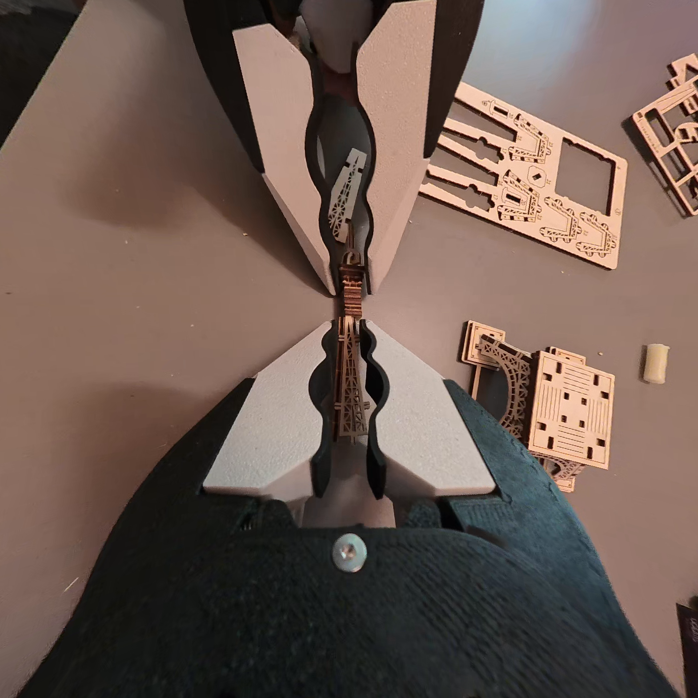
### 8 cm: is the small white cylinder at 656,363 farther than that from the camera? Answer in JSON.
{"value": true}

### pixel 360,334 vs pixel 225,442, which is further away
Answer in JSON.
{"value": "pixel 360,334"}

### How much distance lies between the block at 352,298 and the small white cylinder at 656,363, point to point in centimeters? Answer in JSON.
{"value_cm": 21.0}

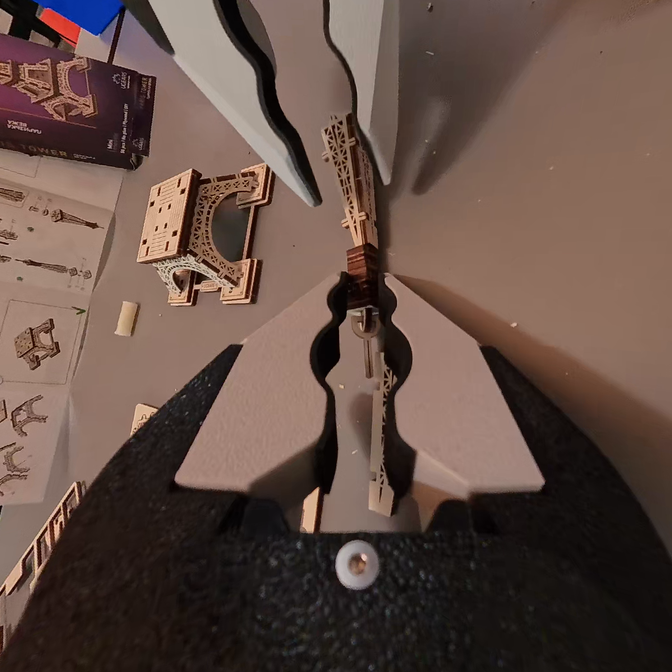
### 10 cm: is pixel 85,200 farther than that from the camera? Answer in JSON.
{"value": true}

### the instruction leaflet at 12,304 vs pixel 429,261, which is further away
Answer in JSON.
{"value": "instruction leaflet at 12,304"}

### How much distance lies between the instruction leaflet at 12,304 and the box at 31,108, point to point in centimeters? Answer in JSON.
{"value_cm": 15.9}

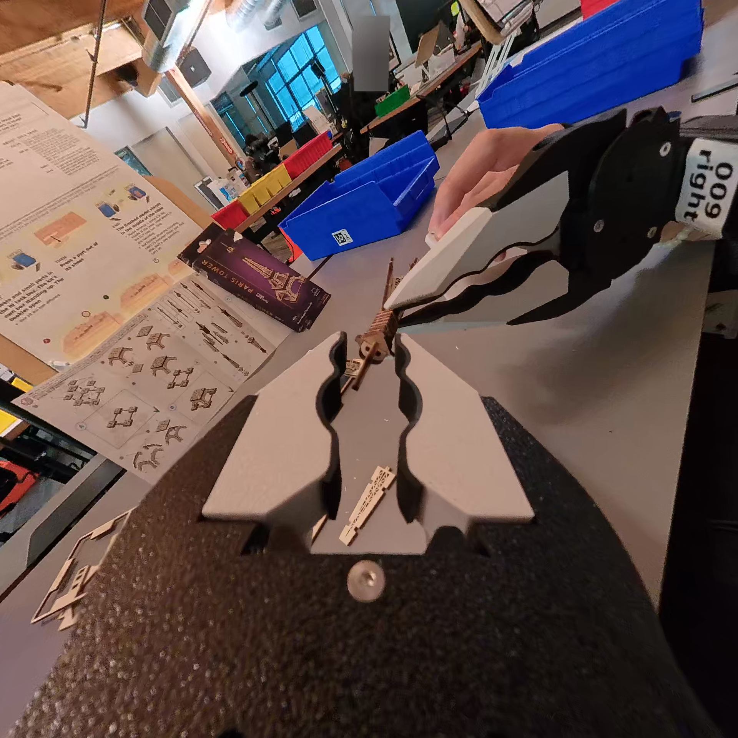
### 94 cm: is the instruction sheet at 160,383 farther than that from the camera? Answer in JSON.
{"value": false}

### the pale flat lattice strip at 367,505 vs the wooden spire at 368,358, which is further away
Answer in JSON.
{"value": "pale flat lattice strip"}

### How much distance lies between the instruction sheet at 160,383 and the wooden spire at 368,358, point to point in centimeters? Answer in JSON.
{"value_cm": 40.1}

